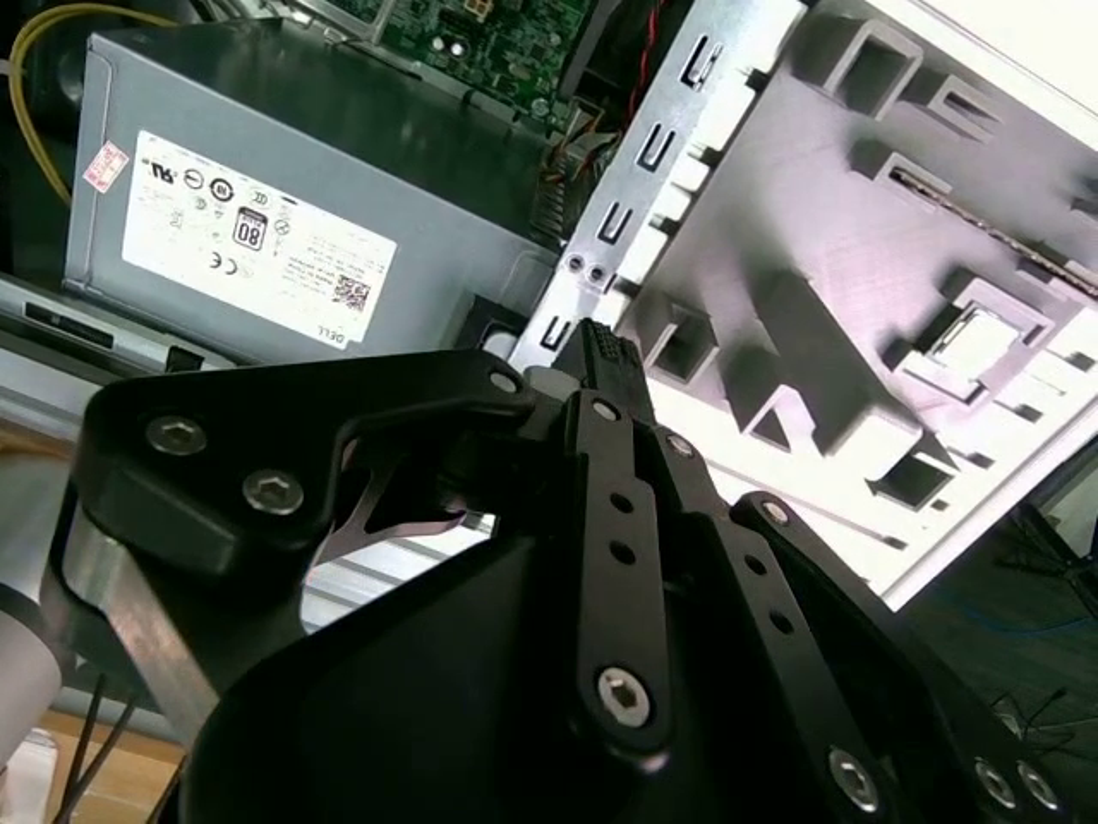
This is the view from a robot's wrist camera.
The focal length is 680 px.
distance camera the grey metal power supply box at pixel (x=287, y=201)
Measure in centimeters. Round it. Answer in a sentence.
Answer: Measured from the camera, the grey metal power supply box at pixel (x=287, y=201) is 20 centimeters away.
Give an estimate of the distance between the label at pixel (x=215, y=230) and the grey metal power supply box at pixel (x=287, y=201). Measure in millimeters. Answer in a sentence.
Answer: The distance separating the label at pixel (x=215, y=230) and the grey metal power supply box at pixel (x=287, y=201) is roughly 26 millimeters.
